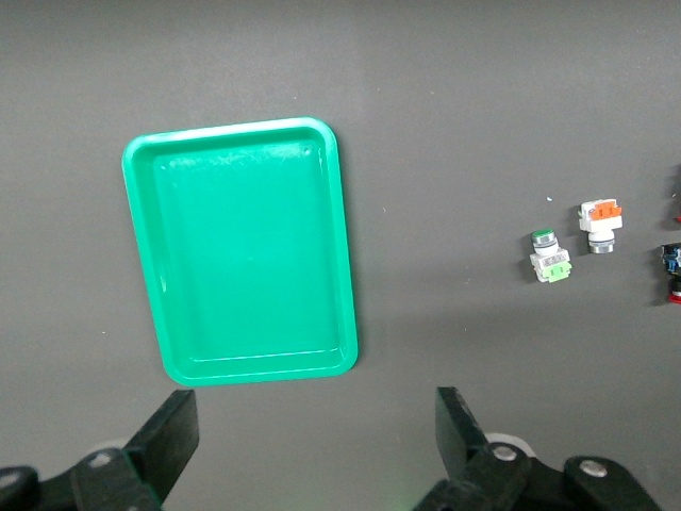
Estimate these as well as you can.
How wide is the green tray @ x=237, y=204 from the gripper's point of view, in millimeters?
265
